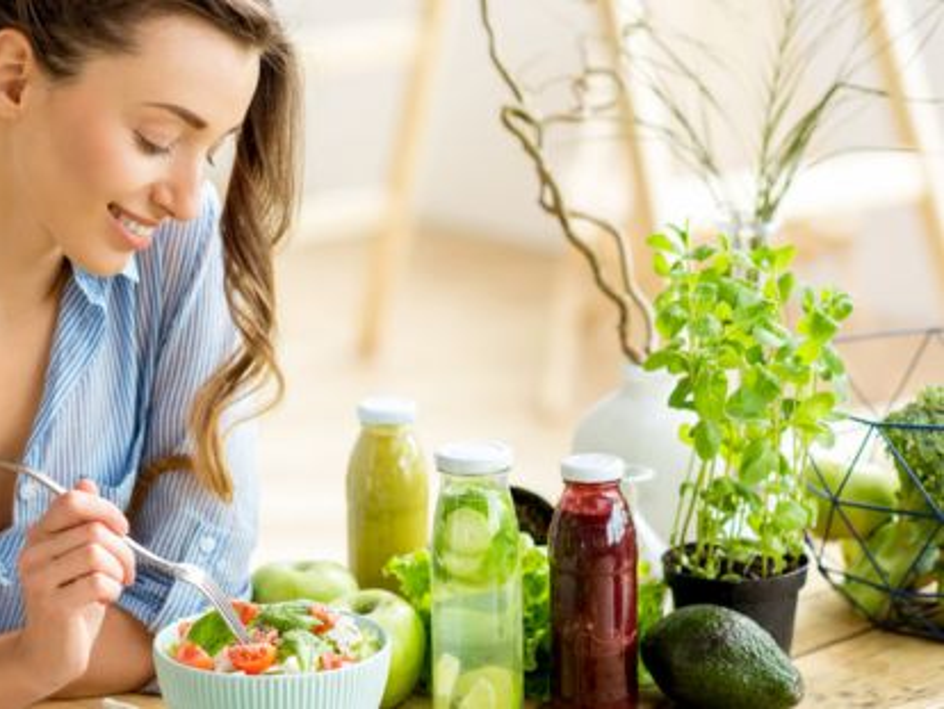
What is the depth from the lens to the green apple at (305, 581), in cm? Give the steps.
Edge pixels: (251, 582), (357, 583)
Physical span across the view: about 7.6 cm
Span in pixels = sqrt((357 - 251)^2 + (583 - 582)^2) = 106 px
Focal length: about 3270 px
Depth = focal length * physical span / span in pixels = 3270 * 7.6 / 106 = 234.5 cm
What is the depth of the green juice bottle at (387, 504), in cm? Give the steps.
Edge pixels: (387, 397), (387, 588)
Physical span across the view: about 14.0 cm
Span in pixels = 588 - 397 = 191 px
Depth = focal length * physical span / span in pixels = 3270 * 14.0 / 191 = 239.7 cm
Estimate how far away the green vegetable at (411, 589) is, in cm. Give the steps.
Edge pixels: (422, 548), (423, 621)
Physical span across the view: about 5.1 cm
Span in pixels = sqrt((423 - 422)^2 + (621 - 548)^2) = 73 px
Depth = focal length * physical span / span in pixels = 3270 * 5.1 / 73 = 228.5 cm
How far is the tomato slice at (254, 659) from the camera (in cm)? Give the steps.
Edge pixels: (227, 657), (276, 657)
Physical span across the view: about 3.2 cm
Span in pixels = 276 - 227 = 49 px
Depth = focal length * physical span / span in pixels = 3270 * 3.2 / 49 = 213.6 cm
